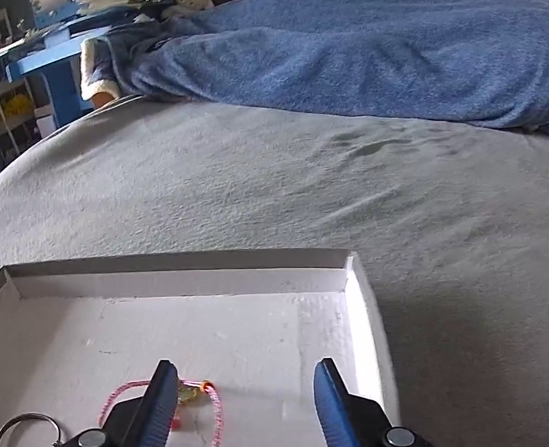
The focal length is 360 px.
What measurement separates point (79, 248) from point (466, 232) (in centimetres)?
38.5

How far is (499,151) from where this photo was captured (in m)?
0.522

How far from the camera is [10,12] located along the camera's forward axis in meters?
1.437

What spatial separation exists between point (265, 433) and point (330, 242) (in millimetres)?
185

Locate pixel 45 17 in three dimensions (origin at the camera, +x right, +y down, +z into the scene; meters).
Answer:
(-1.089, -1.102, 1.344)

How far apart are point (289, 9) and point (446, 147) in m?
0.682

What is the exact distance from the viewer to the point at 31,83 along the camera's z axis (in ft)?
5.549

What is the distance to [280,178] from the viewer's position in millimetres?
426

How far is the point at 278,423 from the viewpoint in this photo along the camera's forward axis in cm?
16.4

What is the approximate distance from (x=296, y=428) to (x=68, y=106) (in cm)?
196.1

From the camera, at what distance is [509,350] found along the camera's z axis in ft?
0.635

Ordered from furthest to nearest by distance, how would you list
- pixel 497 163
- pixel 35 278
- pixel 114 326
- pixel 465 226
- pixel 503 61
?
1. pixel 503 61
2. pixel 497 163
3. pixel 465 226
4. pixel 35 278
5. pixel 114 326

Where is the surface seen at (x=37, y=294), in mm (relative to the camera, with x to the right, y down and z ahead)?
(-204, 54, 260)

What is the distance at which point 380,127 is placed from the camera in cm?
62.8

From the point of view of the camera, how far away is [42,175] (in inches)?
20.31

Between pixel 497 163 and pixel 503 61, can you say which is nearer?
pixel 497 163

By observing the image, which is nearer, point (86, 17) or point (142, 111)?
point (142, 111)
